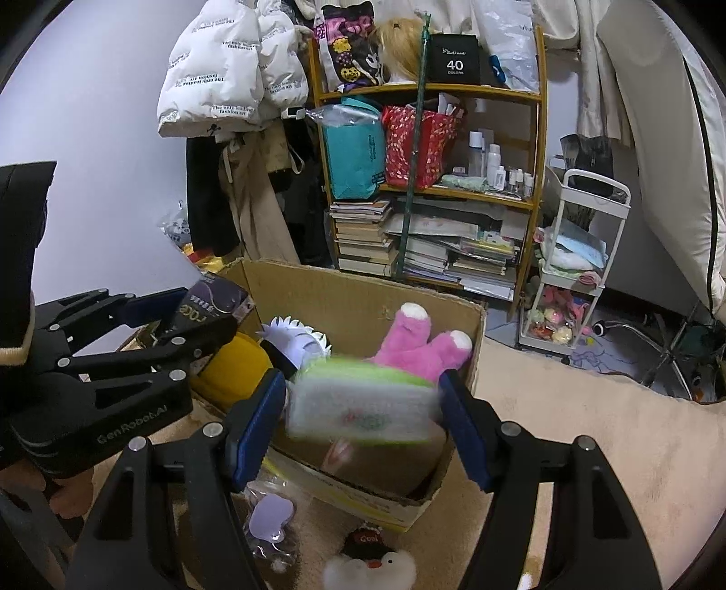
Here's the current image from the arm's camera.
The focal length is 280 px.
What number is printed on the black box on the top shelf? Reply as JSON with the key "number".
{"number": 40}
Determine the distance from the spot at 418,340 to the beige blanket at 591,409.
Roughly 22 centimeters
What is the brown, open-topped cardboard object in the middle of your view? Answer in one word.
Box
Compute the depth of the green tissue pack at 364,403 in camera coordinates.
Roughly 10 centimeters
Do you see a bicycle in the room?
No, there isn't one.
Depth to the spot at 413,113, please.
Roughly 65 centimeters
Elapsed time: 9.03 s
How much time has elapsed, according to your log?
The elapsed time is 9.03 s.
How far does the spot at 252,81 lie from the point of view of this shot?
Roughly 51 centimeters
